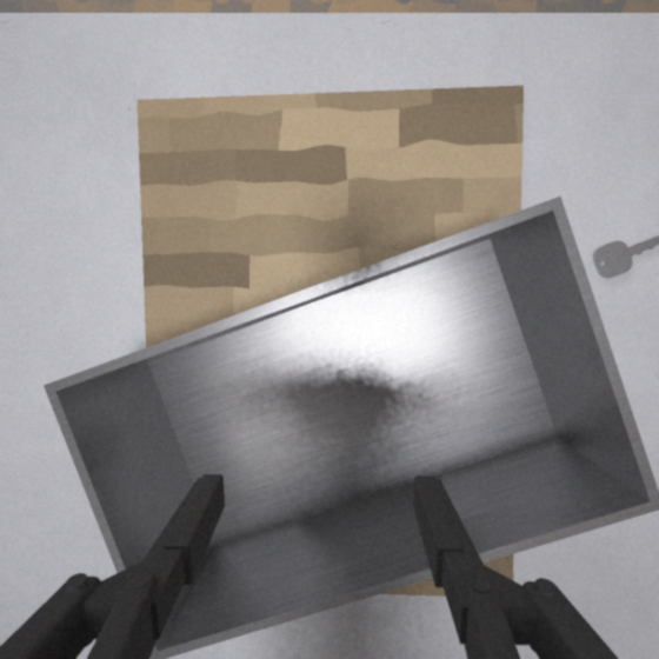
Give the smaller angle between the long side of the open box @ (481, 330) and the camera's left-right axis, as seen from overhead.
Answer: ~20 deg
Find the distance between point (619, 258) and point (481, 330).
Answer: ~9.9 cm
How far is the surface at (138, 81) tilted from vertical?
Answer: ~90 deg
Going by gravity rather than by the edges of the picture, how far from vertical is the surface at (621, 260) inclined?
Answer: ~90 deg
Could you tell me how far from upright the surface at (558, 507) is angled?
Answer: ~0 deg
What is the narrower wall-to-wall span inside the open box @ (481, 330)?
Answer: ~13.7 cm
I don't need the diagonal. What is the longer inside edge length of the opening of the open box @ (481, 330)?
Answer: ~24.4 cm
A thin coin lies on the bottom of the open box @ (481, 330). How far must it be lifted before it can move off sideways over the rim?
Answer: ~9.6 cm
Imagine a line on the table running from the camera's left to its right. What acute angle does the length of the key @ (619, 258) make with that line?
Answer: ~22 deg
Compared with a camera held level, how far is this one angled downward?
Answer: ~85 deg
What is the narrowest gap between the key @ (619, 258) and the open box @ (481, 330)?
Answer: ~5.5 cm
